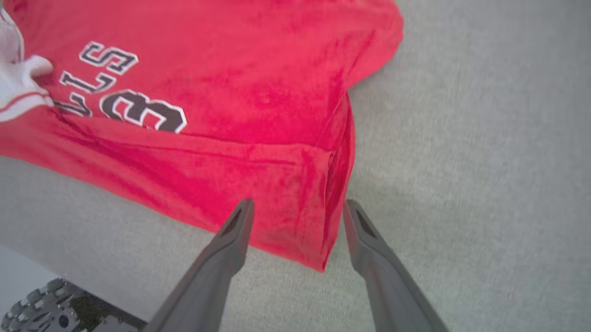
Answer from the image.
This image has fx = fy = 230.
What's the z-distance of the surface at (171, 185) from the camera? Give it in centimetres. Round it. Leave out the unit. 18
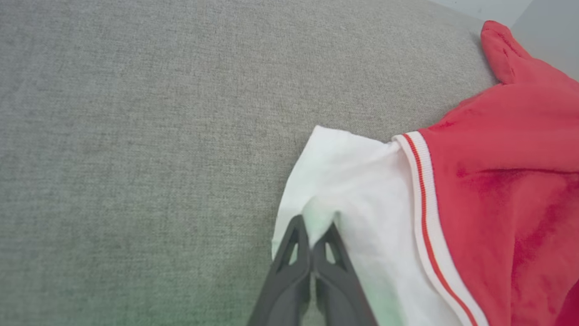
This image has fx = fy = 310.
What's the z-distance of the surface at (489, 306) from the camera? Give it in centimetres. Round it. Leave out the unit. 12
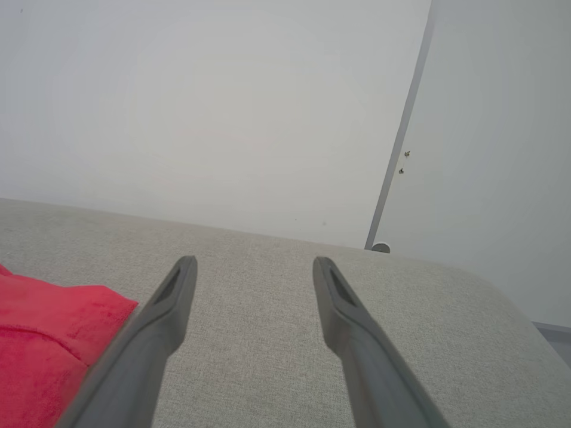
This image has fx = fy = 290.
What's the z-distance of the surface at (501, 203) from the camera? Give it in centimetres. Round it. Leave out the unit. 70
